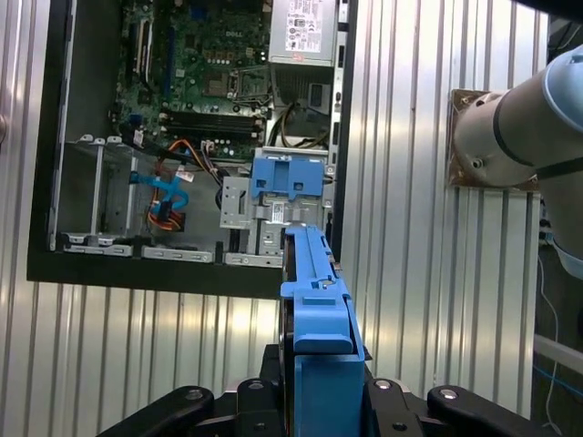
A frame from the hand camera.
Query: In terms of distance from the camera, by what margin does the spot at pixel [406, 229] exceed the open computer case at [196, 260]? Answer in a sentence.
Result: Seen from the camera, the spot at pixel [406, 229] lies further off than the open computer case at [196, 260] by about 17.5 centimetres.
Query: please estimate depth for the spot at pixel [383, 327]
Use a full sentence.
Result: The distance from the camera to the spot at pixel [383, 327] comes out to 58.7 centimetres.
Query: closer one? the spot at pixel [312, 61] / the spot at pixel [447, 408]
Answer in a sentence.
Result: Of the spot at pixel [447, 408] and the spot at pixel [312, 61], the one nearer the lens is the spot at pixel [447, 408].
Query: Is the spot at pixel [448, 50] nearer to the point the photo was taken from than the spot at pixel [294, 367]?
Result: nope
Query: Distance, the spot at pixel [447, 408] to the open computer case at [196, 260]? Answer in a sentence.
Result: The distance from the spot at pixel [447, 408] to the open computer case at [196, 260] is 34.5 centimetres.
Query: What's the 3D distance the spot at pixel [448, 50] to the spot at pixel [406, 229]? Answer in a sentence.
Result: Measured in 3D, the distance from the spot at pixel [448, 50] to the spot at pixel [406, 229] is 30.8 centimetres.
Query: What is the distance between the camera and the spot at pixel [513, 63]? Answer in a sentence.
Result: The depth at the spot at pixel [513, 63] is 59.6 centimetres.
